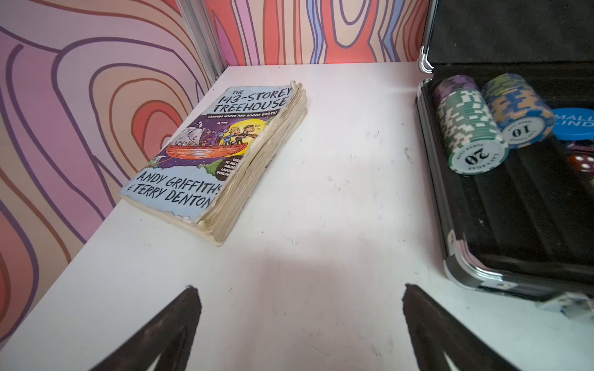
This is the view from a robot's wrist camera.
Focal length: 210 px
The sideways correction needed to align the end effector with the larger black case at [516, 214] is 16.8 centimetres to the right.
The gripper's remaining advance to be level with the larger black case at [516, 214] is 6.9 centimetres.
